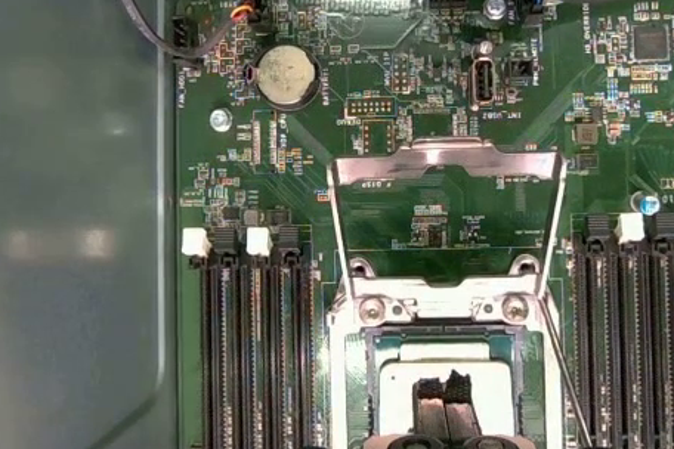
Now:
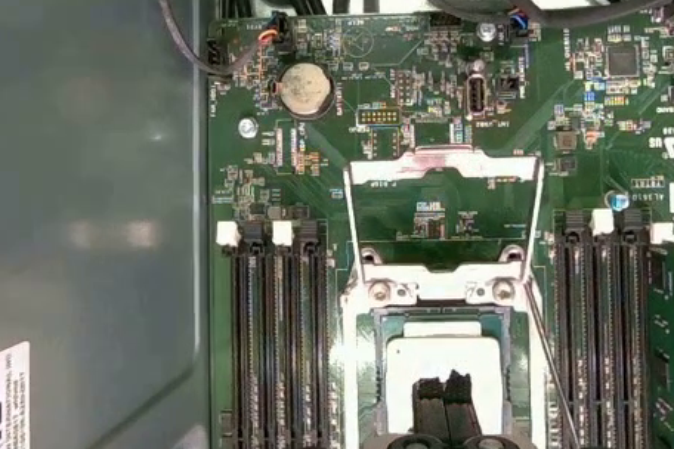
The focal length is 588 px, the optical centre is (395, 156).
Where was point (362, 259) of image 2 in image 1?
[351, 271]
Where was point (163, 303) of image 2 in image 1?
[116, 325]
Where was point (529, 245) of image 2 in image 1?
[547, 255]
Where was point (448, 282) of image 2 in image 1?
[451, 298]
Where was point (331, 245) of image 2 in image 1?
[316, 255]
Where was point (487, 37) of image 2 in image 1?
[495, 15]
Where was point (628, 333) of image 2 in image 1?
[659, 355]
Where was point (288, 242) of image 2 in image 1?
[266, 252]
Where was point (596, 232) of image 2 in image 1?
[623, 240]
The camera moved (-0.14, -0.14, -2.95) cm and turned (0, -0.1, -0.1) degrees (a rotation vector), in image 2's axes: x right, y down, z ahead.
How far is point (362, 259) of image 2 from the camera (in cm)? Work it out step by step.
In image 1: (351, 271)
Lens distortion: small
Corrected for the turn = (351, 271) rotated by (0, 0.1, 0.1) degrees = (352, 271)
Shift in y = 271 - 259 = 12 px
Pixels from centre = 271 - 156 = 115 px
Depth = (focal length · move down - pixels from centre · move ahead) / shift = (588 · (-0.14) - 115 · (-2.95)) / 12 = (-82.32 - (-339.25)) / 12 = 256.93 / 12 = 21.4 cm
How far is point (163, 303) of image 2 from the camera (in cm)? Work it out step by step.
In image 1: (116, 325)
Lens distortion: small
Corrected for the turn = (116, 325) rotated by (0, 0.1, 0.1) degrees = (117, 324)
Shift in x = 117 - 163 = -46 px
Pixels from centre = 117 - 395 = -278 px
Depth = (focal length · move right - pixels from centre · move ahead) / shift = (588 · (-0.14) - (-278) · (-2.95)) / (-46) = (-82.32 - 820.1) / (-46) = -902.42 / (-46) = 19.6 cm
